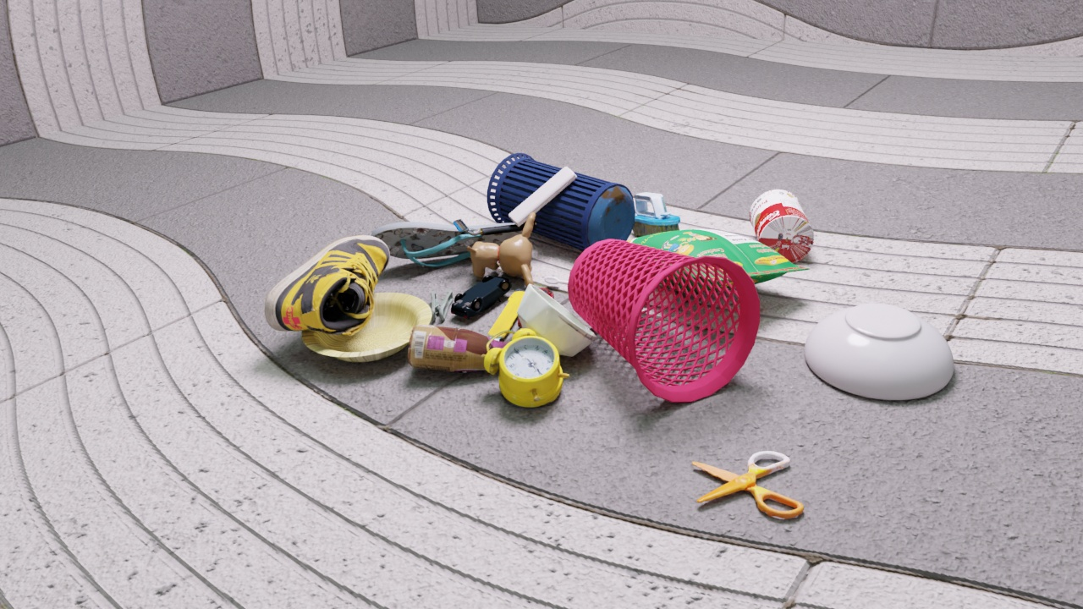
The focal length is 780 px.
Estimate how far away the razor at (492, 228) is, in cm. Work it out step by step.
Edges: (453, 225), (522, 229)
True span across the line of sight ~ 11.6 cm
Apparent span = sqrt((522 - 453)**2 + (229 - 225)**2) = 69 px
Distance from the camera = focal length * true span / apparent span = 780 * 11.6 / 69 = 131.1 cm
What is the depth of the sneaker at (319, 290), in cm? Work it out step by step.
Edges: (274, 329), (387, 246)
True span across the line of sight ~ 20.3 cm
Apparent span = sqrt((387 - 274)**2 + (329 - 246)**2) = 140 px
Distance from the camera = focal length * true span / apparent span = 780 * 20.3 / 140 = 113.1 cm
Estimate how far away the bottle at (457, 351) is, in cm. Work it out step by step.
Edges: (411, 335), (504, 345)
True span across the line of sight ~ 12.5 cm
Apparent span = sqrt((504 - 411)**2 + (345 - 335)**2) = 94 px
Distance from the camera = focal length * true span / apparent span = 780 * 12.5 / 94 = 103.7 cm
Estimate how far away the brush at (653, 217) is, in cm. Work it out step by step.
Edges: (634, 220), (680, 220)
True span across the line of sight ~ 8.0 cm
Apparent span = 680 - 634 = 46 px
Distance from the camera = focal length * true span / apparent span = 780 * 8.0 / 46 = 135.7 cm
